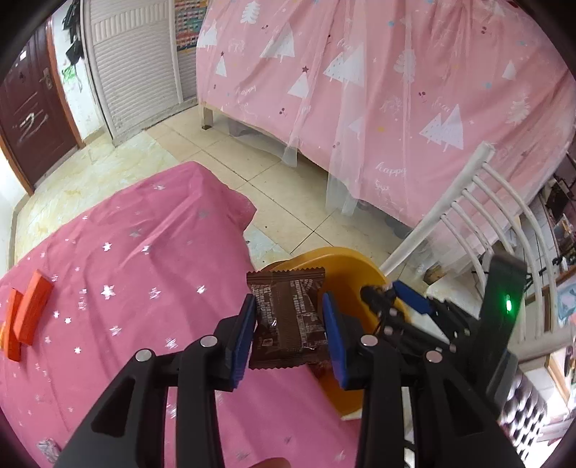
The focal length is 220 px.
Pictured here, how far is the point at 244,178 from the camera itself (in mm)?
1277

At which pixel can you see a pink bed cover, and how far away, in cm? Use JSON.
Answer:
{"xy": [360, 90], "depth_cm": 73.6}

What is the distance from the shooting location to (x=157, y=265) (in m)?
0.171

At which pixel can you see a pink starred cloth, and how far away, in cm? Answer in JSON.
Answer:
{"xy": [144, 270], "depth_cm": 16.7}

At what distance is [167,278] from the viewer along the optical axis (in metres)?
0.167

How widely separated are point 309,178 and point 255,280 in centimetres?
128.7

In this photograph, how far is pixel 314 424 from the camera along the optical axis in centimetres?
12.1

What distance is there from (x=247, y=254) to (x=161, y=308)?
3.58 inches

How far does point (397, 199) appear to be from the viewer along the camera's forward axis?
34.34 inches

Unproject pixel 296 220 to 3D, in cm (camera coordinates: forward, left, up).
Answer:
(116.3, -3.8, 13.0)

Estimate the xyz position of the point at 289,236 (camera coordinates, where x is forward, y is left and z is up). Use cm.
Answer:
(111.0, 0.0, 4.4)

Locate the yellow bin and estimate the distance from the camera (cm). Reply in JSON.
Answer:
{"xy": [346, 259], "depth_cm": 33.3}

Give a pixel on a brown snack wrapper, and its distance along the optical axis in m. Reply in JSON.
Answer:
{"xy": [288, 324], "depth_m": 0.105}

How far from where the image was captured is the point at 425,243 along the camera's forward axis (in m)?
0.883

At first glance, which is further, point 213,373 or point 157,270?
point 157,270

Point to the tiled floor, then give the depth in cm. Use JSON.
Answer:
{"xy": [252, 162], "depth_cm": 136.2}

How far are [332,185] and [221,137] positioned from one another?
39.21 inches

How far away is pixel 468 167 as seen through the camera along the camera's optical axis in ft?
0.913

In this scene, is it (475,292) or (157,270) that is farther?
(475,292)

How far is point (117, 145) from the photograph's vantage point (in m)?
1.397

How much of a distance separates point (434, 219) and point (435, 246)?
578 millimetres

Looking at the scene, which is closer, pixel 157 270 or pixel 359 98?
pixel 157 270
